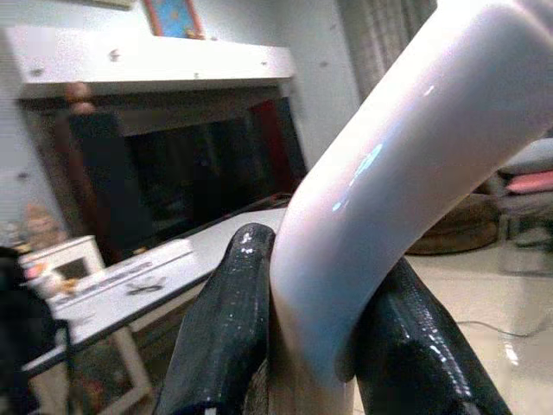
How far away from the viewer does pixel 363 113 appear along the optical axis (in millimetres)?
64

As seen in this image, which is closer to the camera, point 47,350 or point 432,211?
point 432,211

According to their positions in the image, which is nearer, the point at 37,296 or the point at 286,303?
the point at 286,303

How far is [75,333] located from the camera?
0.91 metres

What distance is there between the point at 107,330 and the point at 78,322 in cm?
13.1

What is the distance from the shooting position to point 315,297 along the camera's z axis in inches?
2.48

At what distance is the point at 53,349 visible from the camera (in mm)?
826

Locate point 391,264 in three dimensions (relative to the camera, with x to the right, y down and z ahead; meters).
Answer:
(0.020, 0.011, 0.061)

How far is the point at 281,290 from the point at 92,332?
1018 millimetres

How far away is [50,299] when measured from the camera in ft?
2.82

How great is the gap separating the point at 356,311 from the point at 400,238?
0.02m

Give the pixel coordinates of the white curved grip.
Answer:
(388,190)

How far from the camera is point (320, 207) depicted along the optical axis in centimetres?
6.1

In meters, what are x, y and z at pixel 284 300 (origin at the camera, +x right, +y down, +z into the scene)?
(0.002, 0.018, 0.065)

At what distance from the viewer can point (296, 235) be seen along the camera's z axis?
0.07 metres

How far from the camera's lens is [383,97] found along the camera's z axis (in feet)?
0.20
